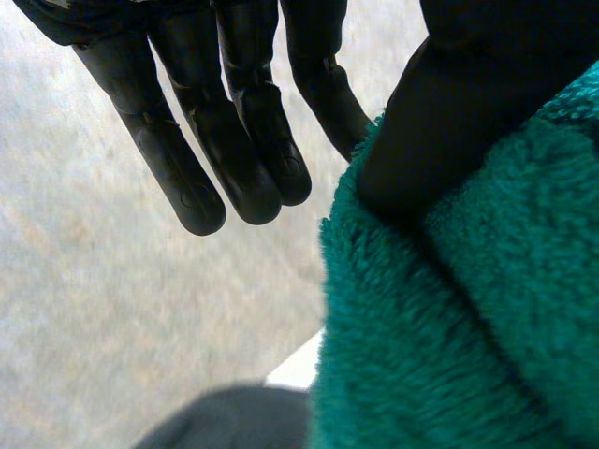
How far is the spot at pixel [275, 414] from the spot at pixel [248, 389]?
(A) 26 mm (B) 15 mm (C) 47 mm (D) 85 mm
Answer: C
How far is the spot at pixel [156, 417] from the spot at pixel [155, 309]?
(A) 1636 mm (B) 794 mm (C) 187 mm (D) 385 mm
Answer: C
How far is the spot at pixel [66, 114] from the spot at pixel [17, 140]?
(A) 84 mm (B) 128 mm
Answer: A
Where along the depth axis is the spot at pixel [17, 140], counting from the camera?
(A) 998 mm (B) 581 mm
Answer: B
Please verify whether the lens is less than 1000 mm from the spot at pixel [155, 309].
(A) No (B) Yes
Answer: B
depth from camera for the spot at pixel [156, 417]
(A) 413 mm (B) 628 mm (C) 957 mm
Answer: B
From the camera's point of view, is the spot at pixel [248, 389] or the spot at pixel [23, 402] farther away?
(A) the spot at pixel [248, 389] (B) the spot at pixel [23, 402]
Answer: B
